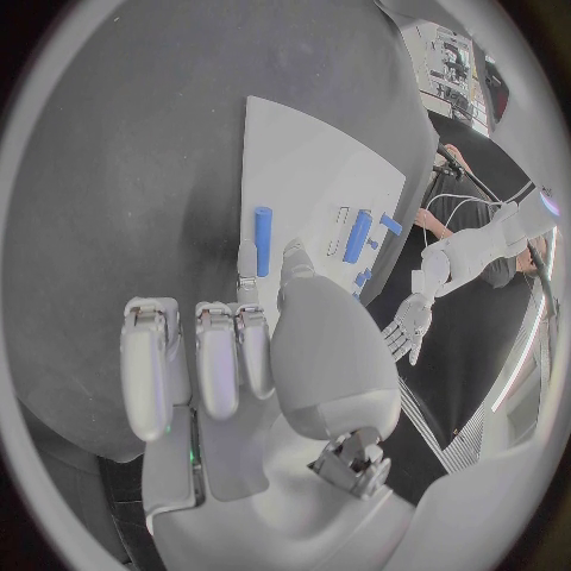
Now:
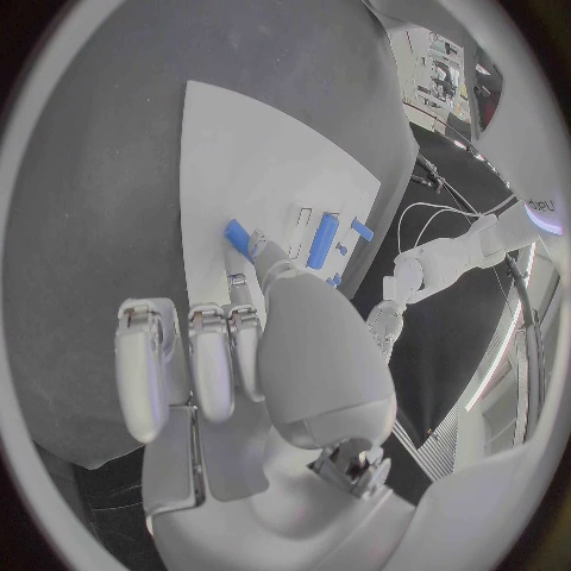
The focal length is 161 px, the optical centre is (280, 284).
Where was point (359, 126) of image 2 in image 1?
[385, 126]
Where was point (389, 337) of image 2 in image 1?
[418, 330]
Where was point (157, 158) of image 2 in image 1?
[221, 165]
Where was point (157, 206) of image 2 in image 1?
[220, 207]
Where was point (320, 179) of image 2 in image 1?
[354, 179]
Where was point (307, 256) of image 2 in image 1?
[344, 251]
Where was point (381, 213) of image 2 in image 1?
[406, 206]
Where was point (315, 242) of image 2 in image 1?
[352, 237]
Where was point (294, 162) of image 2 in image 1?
[333, 166]
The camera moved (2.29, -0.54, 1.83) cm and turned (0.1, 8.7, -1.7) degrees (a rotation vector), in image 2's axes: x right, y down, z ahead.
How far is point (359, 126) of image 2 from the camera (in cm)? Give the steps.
In image 1: (385, 126)
Lens distortion: too large to triangulate
Estimated depth ≈ 17.1 cm
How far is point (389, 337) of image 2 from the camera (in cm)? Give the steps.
In image 1: (418, 330)
Lens distortion: too large to triangulate
Estimated depth ≈ 32.7 cm
